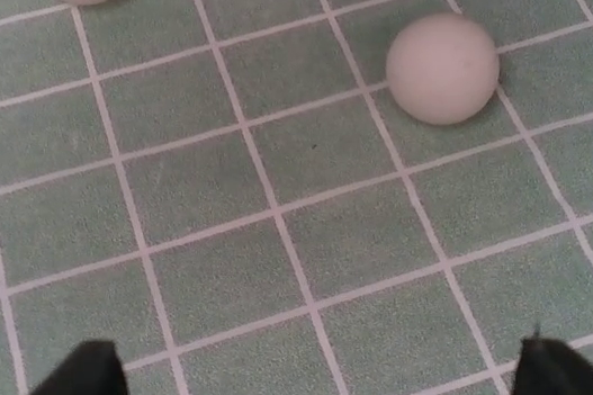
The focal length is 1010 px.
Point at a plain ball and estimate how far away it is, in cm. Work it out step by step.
Position in the image: (445, 52)
Edge pixels: (389, 81), (497, 57)
Size in the image = √((497 - 389)² + (81 - 57)²) = 111 px
Actual size ≈ 3.8 cm
Depth = focal length · actual size / size in the image = 1010 · 3.8 / 111 = 34.6 cm
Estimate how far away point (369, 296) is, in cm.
33.8
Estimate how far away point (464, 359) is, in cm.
32.6
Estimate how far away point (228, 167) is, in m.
0.37
